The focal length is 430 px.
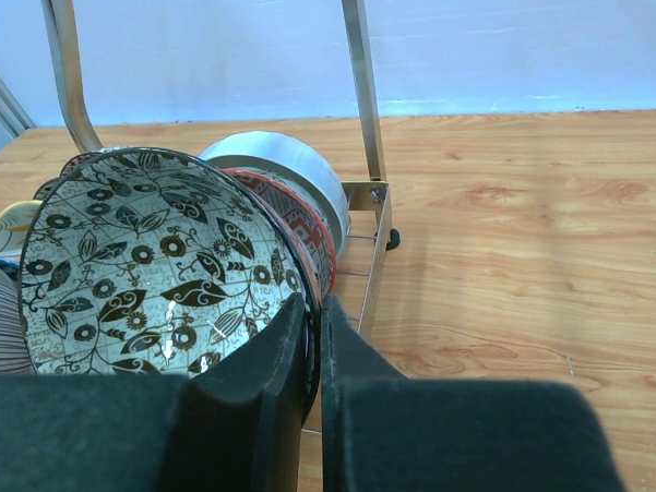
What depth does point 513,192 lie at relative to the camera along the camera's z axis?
407 millimetres

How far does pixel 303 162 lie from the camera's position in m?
0.263

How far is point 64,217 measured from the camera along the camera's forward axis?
16.2cm

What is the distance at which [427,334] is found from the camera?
31.7 cm

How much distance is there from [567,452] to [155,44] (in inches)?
26.79

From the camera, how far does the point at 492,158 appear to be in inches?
17.69

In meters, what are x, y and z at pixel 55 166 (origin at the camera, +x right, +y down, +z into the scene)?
(-0.395, -0.115, 0.614)

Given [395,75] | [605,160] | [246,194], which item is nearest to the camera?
[246,194]

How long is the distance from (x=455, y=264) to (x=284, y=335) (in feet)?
0.923

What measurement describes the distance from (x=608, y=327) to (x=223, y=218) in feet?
0.918

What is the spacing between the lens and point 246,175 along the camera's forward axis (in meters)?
0.243

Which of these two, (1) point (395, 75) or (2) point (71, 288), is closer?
(2) point (71, 288)

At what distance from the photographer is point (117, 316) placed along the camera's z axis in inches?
6.95

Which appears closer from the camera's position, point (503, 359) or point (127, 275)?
point (127, 275)

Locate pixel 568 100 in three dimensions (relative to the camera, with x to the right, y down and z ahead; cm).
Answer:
(28.7, -17.3, 50.0)

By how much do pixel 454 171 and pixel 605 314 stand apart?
0.203m

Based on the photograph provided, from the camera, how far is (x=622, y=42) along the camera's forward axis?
0.446 m

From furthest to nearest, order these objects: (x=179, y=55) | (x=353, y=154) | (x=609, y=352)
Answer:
1. (x=179, y=55)
2. (x=353, y=154)
3. (x=609, y=352)

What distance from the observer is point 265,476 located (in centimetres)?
6.2

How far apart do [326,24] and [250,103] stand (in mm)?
164

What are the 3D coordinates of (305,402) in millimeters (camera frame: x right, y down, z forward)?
(-6, 44, 120)

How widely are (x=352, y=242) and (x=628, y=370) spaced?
232 millimetres

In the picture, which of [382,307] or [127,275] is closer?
[127,275]
